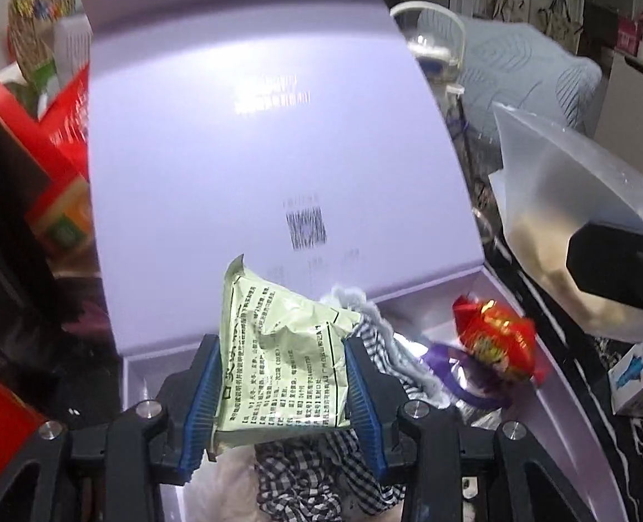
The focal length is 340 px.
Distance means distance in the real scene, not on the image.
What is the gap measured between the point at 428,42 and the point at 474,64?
32.7cm

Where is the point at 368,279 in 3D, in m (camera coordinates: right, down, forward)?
(0.025, 0.010, 0.180)

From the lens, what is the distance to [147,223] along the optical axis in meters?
0.16

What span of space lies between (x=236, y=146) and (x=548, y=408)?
233mm

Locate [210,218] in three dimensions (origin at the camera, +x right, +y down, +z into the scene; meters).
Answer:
(-0.055, -0.022, 0.164)

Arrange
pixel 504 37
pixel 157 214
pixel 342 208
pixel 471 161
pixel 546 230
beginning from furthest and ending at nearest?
pixel 504 37 → pixel 471 161 → pixel 342 208 → pixel 157 214 → pixel 546 230

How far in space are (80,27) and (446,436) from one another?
406mm

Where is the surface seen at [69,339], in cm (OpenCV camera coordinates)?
(-17.7, 5.8, 19.0)

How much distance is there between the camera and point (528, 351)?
5.61 inches

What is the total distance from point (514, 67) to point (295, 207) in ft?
1.75

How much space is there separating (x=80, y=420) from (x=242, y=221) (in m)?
0.17

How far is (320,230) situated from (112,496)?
15.1 centimetres

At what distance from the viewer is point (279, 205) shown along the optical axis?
17.2 centimetres

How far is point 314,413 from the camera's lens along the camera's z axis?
100mm

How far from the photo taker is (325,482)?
120 millimetres

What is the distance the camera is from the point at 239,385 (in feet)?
0.35

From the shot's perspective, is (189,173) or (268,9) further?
(268,9)

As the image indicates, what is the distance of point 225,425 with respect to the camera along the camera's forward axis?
99mm

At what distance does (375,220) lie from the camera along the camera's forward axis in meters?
0.18

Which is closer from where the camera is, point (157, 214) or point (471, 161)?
point (157, 214)

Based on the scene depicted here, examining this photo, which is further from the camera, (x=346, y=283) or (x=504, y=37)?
(x=504, y=37)

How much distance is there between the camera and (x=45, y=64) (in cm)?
25.8

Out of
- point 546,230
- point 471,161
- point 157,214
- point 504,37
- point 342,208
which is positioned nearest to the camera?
point 546,230
